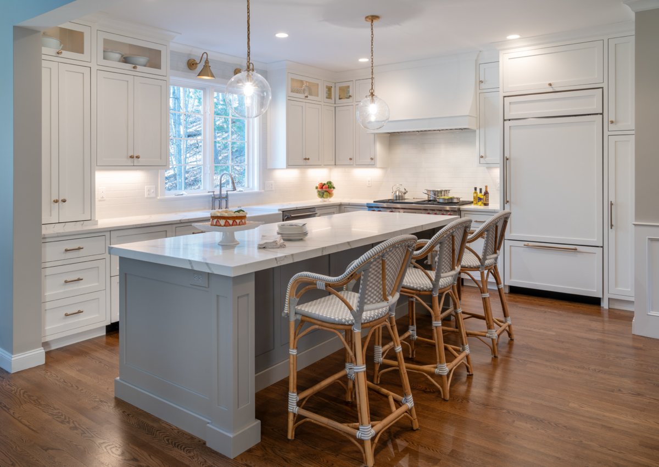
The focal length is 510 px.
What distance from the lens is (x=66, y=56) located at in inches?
157

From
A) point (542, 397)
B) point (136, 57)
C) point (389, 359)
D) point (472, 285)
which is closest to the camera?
point (542, 397)

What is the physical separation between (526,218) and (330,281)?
3.66 metres

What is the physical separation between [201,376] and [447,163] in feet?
15.3

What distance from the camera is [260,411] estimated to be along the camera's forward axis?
2.84 metres

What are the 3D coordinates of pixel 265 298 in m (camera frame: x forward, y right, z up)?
(3.12, -0.39, -0.40)

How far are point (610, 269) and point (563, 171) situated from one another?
40.8 inches

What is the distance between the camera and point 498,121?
5574 millimetres

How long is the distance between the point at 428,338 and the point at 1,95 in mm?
3496

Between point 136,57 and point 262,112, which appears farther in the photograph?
point 136,57

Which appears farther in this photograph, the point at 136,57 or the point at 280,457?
the point at 136,57

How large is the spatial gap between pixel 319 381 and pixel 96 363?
1.59 m

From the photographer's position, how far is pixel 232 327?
2.37 m

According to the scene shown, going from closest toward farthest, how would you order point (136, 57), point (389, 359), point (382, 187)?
1. point (389, 359)
2. point (136, 57)
3. point (382, 187)

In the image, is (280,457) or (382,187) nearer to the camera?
(280,457)

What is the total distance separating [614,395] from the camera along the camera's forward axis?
299 cm

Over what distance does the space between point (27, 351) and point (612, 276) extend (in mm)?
4953

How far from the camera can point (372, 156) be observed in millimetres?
6707

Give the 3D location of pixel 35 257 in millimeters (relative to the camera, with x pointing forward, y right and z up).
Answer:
(3533, -2016, -166)

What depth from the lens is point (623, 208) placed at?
482cm

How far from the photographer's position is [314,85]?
6.66 meters

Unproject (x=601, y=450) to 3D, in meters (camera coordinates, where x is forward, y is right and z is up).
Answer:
(2.40, 1.27, -1.01)

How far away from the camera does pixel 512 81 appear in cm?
532
